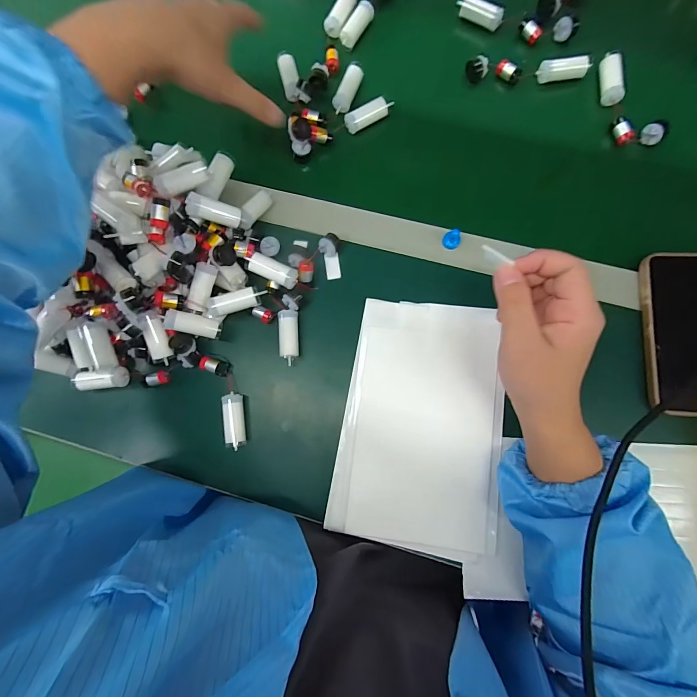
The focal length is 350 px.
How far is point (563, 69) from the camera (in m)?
0.401
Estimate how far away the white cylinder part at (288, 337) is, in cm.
37.7
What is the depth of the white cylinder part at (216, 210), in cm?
34.2
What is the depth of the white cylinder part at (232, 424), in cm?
36.7
